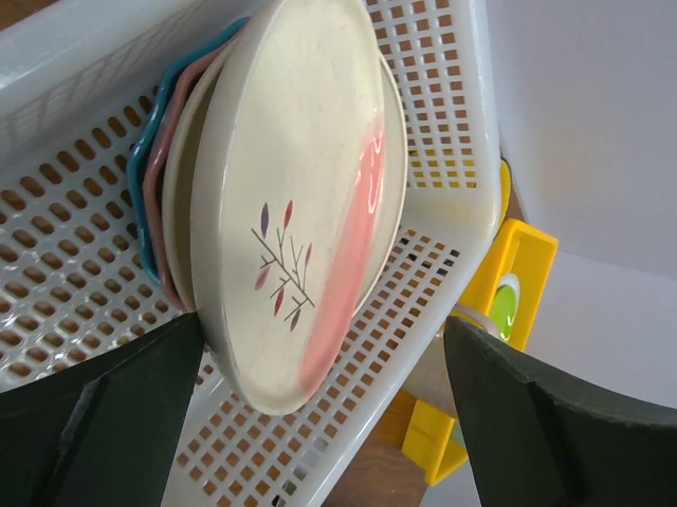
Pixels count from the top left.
How far does the point at 551,23 lie from the point of view of this shot? Answer: 40.1 centimetres.
Compared with the point at 547,142, is the point at 234,316 farther from the camera? (yes/no) Answer: No.
distance camera the point at 461,36 Answer: 24.3 centimetres.
Between the point at 459,276 and the point at 54,260, which is further from where the shot was taken? Answer: The point at 459,276.
The point at 473,29 — depth? Answer: 23.9 centimetres.
